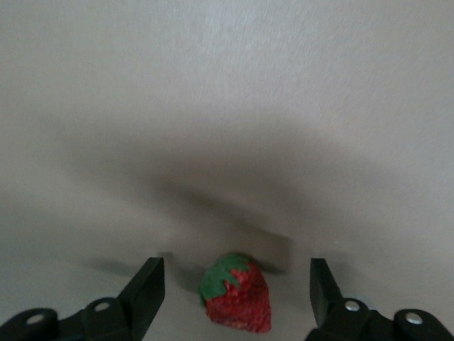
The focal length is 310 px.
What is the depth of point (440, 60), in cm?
14.5
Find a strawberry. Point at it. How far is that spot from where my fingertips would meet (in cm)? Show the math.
Where the fingertips would meet: pixel (237, 270), depth ≈ 16.4 cm
Strawberry: pixel (233, 288), depth ≈ 14.0 cm
Ahead = object depth − fingertip depth = 14.0 − 16.4 = -2.4 cm
Right of the fingertips ≈ 0.0 cm
Down from the fingertips ≈ -0.1 cm
Straight-line distance = √(ahead² + right² + down²) = √((-2.4)² + 0.0² + (-0.1)²) = 2.4 cm
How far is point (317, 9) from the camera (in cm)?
13.9
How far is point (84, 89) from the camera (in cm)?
14.1
